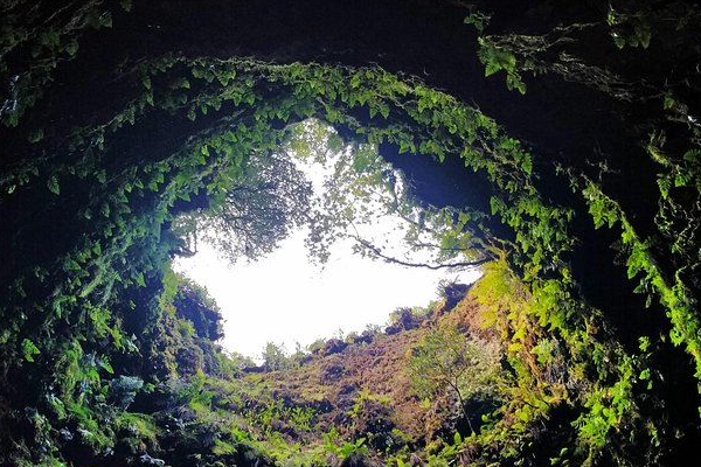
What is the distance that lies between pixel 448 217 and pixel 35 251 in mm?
7635

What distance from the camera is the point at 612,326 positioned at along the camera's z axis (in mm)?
6680

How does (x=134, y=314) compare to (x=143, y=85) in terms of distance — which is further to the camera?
(x=134, y=314)

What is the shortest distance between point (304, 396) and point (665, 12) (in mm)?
14665

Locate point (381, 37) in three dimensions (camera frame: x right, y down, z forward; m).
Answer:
(0.43, -2.75, 6.19)

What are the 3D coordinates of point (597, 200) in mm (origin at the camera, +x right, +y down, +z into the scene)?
(3402, -461, 6179)

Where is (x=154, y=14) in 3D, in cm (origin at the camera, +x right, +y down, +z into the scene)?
(-251, -281, 558)

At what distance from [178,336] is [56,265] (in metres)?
7.84

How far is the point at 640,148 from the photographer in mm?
5494

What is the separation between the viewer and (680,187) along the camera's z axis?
5236mm

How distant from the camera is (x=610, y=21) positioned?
3.99 m

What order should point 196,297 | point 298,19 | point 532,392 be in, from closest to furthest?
point 298,19 → point 532,392 → point 196,297

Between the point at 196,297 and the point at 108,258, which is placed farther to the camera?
the point at 196,297

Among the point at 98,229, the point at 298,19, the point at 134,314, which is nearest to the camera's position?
the point at 298,19

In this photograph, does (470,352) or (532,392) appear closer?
(532,392)

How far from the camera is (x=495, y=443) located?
368 inches

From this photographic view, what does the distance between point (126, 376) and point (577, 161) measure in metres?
10.4

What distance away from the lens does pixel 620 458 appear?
6412 millimetres

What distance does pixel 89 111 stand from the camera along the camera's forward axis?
6.09 metres

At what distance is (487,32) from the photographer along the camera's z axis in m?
5.05

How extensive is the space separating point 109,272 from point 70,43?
488cm

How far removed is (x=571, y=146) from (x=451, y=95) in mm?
1858

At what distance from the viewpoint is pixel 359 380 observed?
15932mm
